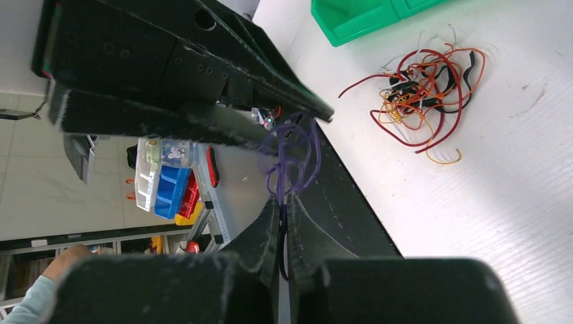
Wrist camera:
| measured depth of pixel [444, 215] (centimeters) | 35.0 |
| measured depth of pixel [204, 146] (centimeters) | 99.7 |
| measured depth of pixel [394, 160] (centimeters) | 40.7 |
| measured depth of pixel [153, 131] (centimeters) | 14.4 |
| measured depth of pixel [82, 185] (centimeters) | 257.8 |
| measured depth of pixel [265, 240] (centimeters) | 8.6 |
